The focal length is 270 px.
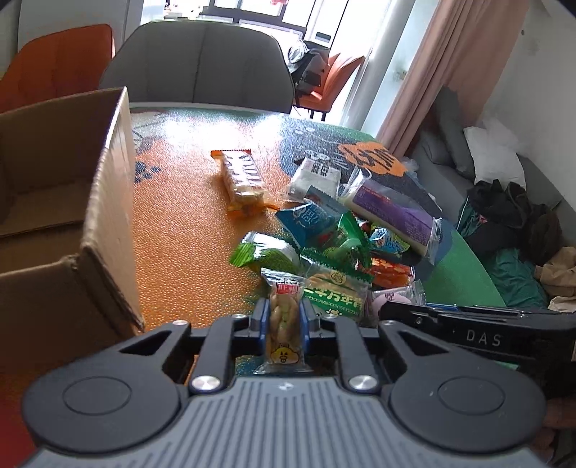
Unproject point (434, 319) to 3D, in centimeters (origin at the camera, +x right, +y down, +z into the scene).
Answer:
(8.4, 4.4, 13.0)

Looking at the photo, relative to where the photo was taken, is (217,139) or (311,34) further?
(311,34)

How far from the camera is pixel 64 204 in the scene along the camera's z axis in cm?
18.7

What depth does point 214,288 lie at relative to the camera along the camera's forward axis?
192 millimetres

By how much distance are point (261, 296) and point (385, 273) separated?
109mm

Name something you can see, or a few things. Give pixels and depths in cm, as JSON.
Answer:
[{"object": "orange wafer pack", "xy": [242, 180], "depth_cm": 25.1}, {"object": "cardboard box", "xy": [65, 216], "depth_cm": 17.9}]

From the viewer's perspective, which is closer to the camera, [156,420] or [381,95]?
[156,420]

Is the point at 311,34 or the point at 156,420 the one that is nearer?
the point at 156,420

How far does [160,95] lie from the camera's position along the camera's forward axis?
1.711 ft

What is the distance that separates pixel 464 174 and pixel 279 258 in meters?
1.93

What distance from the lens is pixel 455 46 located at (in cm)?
114.2

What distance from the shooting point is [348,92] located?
1.73 m

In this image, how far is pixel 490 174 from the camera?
137.6cm

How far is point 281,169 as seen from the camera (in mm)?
333

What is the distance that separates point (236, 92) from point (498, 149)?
177.4 cm

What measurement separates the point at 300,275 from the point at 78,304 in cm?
15.0

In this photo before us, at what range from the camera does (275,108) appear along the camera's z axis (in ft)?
1.90

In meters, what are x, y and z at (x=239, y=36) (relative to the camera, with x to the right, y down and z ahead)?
(-0.111, -0.505, 0.514)
